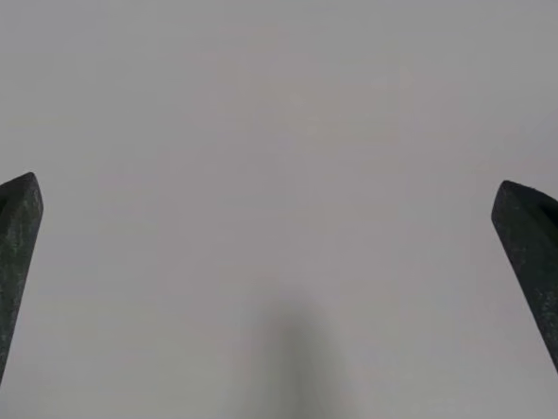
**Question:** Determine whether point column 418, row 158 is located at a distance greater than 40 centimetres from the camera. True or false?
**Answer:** False.

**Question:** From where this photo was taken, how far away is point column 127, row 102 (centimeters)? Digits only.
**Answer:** 25.8

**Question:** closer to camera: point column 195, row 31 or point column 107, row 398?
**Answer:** point column 107, row 398

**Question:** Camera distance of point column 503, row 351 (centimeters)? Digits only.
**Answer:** 19.1

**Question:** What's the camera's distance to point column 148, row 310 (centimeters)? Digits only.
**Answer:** 19.3

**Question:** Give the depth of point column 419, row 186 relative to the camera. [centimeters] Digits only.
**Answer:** 23.3

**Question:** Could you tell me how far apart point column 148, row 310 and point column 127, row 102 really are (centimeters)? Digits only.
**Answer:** 10.4

